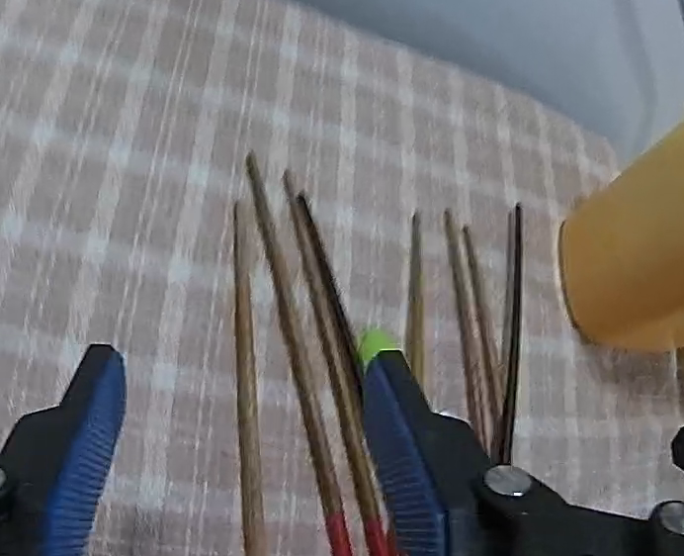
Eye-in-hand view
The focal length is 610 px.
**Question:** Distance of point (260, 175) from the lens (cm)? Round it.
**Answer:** Maybe 29 cm.

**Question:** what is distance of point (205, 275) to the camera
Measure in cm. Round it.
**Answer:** It's about 26 cm away.

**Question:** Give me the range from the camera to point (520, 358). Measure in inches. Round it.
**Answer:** Looks like 14 in.

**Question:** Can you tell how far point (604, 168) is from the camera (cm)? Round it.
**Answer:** Close to 45 cm.

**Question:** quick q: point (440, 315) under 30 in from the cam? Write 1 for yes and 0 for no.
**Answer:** 1

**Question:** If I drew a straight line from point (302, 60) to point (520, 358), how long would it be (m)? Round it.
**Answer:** Roughly 0.21 m.

